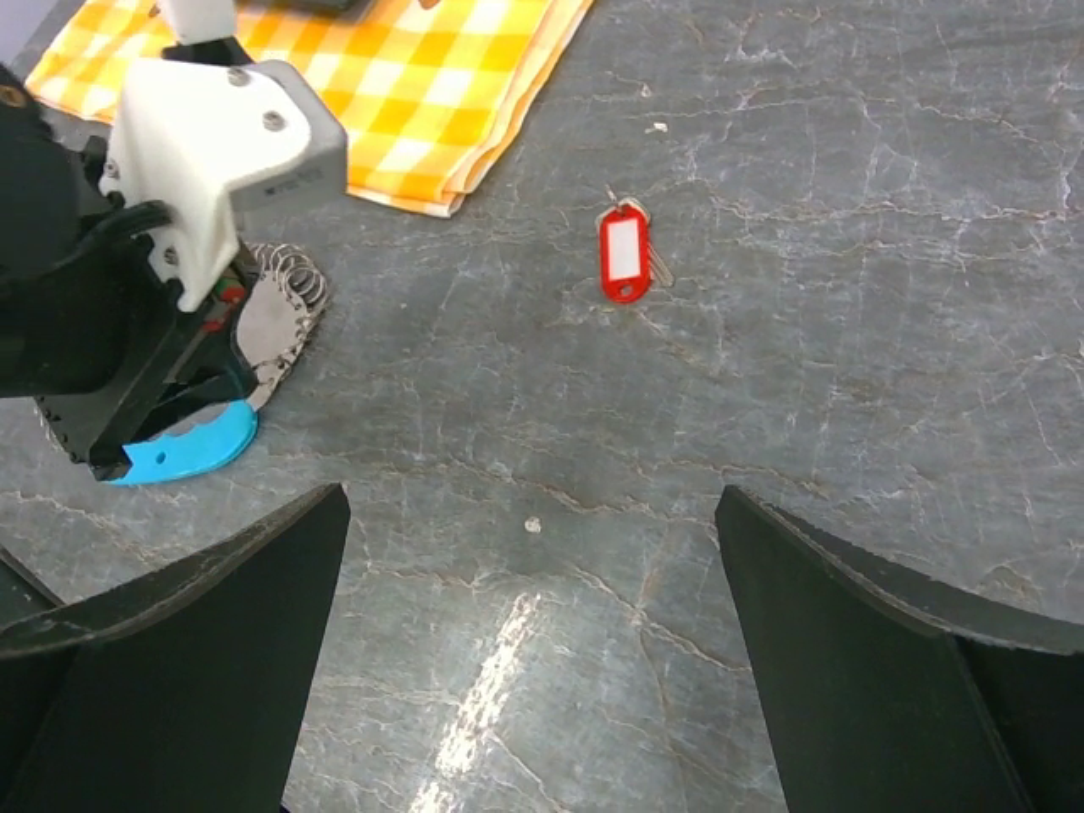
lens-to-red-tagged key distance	30.7 centimetres
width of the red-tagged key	2.2 centimetres
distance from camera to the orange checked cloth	37.9 centimetres
